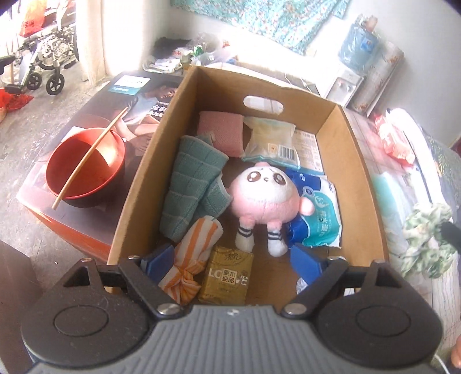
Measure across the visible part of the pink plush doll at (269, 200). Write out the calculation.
Actual span ≈ 11.5 cm
Edges: (238, 248), (287, 175)
Span in pixels = √((287 - 238)² + (248 - 175)²) = 88 px
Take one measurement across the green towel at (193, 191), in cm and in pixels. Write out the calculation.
Actual span ≈ 8.3 cm
Edges: (169, 185), (230, 201)
Span in pixels = √((230 - 169)² + (201 - 185)²) = 63 px
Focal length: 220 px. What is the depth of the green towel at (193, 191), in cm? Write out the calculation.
Depth = focal length × actual span / span in pixels = 220 × 8.3 / 63 = 29.0 cm
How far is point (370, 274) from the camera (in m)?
0.075
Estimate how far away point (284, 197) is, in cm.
25.8
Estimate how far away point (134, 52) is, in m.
1.108
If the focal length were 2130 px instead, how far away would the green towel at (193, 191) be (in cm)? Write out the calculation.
Depth = focal length × actual span / span in pixels = 2130 × 8.3 / 63 = 280.6 cm
